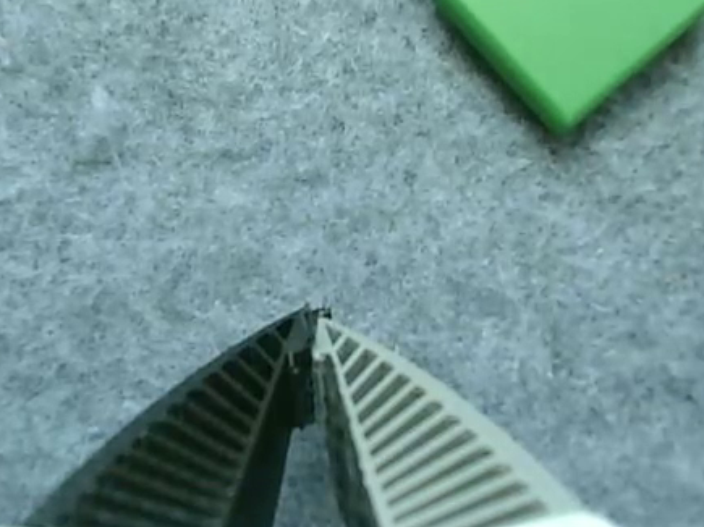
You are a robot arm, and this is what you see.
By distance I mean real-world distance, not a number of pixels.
d(point x=589, y=81, point x=115, y=375):
99 millimeters.
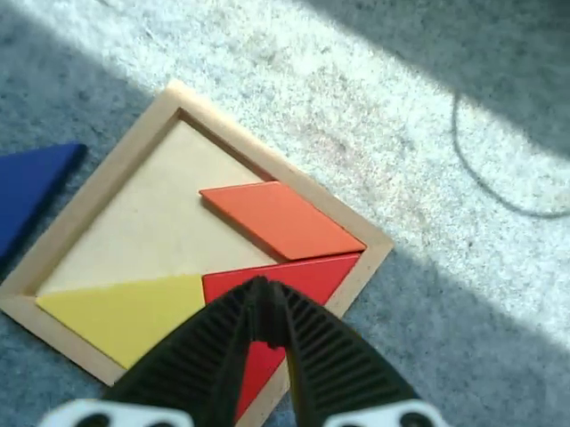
d(point x=432, y=62, point x=80, y=48):
162 millimeters.
